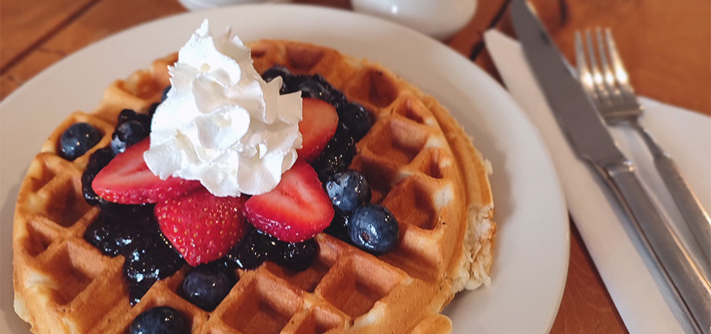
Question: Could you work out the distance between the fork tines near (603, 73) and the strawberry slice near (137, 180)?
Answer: 23.4 centimeters

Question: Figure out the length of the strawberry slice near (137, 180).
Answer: 3.6 centimeters

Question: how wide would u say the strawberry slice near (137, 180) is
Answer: 2.3 centimeters

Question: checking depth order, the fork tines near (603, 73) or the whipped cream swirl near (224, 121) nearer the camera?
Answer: the whipped cream swirl

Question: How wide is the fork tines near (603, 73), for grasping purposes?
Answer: 2.3 centimeters

